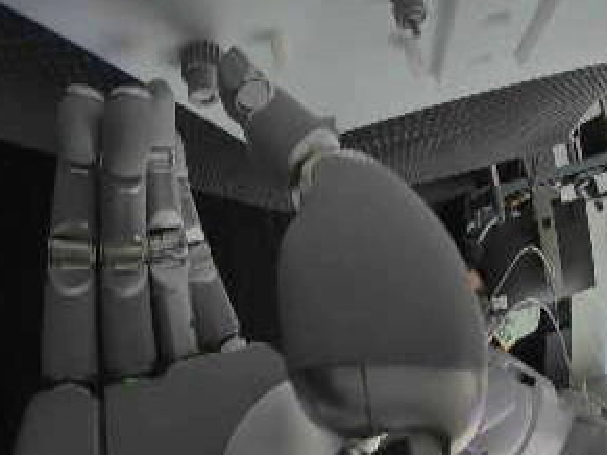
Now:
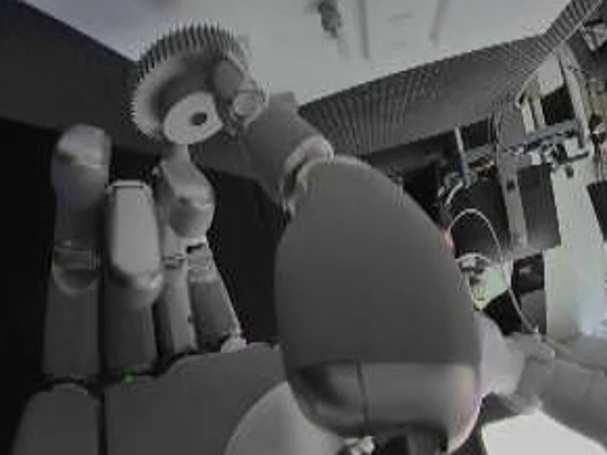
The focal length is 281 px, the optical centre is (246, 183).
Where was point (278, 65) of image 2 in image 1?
[321, 79]
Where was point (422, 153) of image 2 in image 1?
[455, 185]
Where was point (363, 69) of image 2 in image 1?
[428, 92]
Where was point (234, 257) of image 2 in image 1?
[253, 286]
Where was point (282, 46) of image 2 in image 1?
[330, 51]
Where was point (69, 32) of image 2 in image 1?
[20, 18]
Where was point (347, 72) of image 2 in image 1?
[407, 93]
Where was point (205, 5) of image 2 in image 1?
out of view
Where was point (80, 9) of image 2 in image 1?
out of view
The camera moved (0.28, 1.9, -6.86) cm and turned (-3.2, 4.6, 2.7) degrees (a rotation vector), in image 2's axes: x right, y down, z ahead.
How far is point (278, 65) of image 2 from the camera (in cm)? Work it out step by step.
Match in image 1: (321, 79)
Lens distortion: too large to triangulate
Depth by eye: about 23.7 cm
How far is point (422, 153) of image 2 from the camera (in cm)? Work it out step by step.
Match in image 1: (455, 185)
Lens distortion: too large to triangulate
Depth by eye: about 127.2 cm
